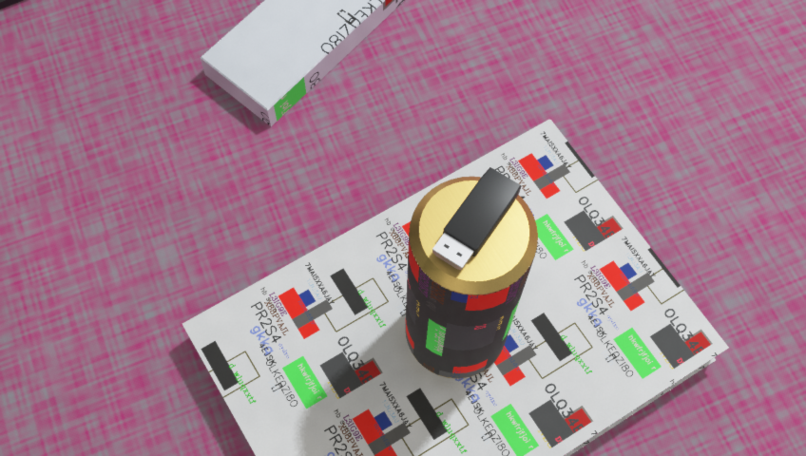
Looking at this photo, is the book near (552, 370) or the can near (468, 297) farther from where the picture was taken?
the book

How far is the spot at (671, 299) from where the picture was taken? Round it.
54 cm

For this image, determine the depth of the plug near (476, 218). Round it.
40 cm

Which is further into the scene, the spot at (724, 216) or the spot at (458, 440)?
the spot at (724, 216)

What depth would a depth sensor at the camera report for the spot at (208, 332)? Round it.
53 cm

